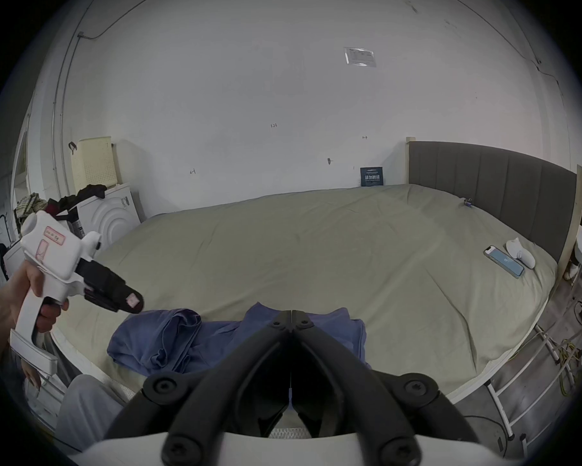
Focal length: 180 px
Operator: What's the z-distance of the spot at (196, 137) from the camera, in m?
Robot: about 1.081 metres
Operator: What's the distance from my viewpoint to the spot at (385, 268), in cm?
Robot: about 36.9 centimetres
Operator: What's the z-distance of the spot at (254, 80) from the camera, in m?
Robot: about 0.930 metres
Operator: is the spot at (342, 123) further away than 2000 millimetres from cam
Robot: no
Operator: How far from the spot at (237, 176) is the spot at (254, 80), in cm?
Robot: about 69.1 centimetres
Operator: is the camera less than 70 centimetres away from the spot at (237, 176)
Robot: no
